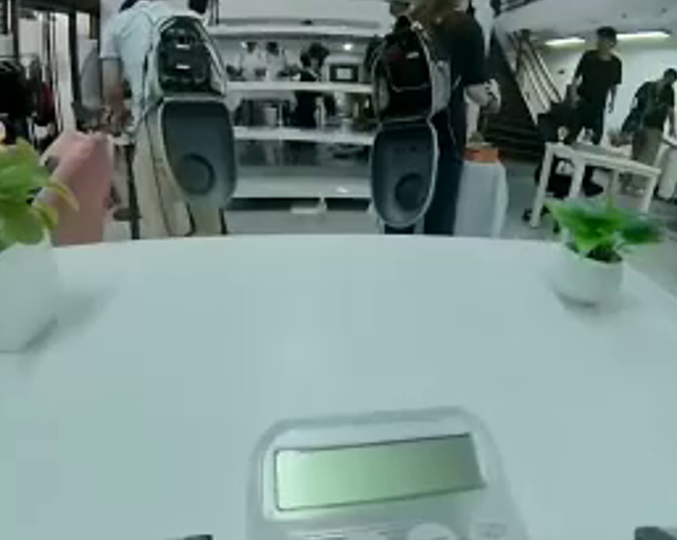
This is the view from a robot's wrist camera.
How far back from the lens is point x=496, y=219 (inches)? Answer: About 84.6 inches from the camera.
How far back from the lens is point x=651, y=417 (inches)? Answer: About 6.7 inches from the camera.
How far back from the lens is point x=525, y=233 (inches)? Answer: About 127.6 inches from the camera.
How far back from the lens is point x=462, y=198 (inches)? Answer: About 83.8 inches from the camera.
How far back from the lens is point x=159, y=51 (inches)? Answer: About 61.1 inches from the camera.
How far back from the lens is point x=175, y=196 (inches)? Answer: About 70.2 inches from the camera.
